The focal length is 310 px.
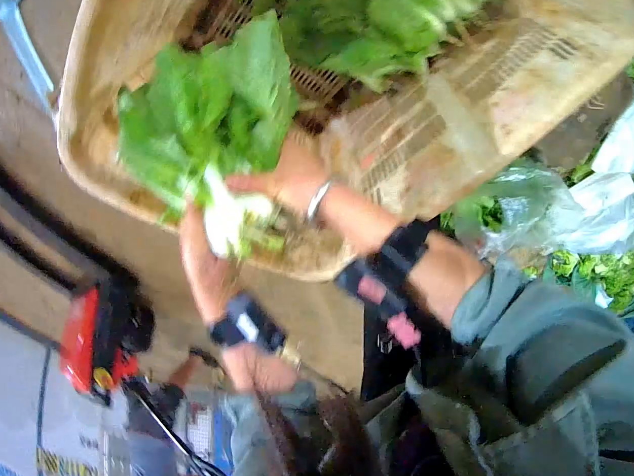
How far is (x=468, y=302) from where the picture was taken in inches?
9.73

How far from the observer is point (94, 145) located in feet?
1.087

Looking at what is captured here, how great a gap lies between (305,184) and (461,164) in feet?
0.694

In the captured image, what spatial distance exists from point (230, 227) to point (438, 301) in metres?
0.211

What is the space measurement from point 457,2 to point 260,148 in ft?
1.254

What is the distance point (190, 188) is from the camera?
0.275m

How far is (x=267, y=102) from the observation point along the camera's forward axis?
0.293m

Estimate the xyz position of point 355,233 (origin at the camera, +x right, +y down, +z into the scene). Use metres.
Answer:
(0.035, -0.004, 0.283)

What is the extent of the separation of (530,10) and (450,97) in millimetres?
207

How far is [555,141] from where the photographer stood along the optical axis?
0.588 meters

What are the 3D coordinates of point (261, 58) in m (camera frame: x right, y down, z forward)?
(-0.062, -0.182, 0.280)

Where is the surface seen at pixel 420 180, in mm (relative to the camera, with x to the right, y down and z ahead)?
(142, -78, 406)

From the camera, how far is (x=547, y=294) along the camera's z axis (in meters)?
0.202

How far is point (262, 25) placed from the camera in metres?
0.280

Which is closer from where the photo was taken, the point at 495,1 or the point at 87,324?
the point at 495,1

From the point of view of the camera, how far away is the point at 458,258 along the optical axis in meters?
0.260

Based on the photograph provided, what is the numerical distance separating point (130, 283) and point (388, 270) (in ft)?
4.013

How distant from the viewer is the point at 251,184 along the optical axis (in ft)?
0.932

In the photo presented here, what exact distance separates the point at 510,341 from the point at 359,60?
0.457 metres
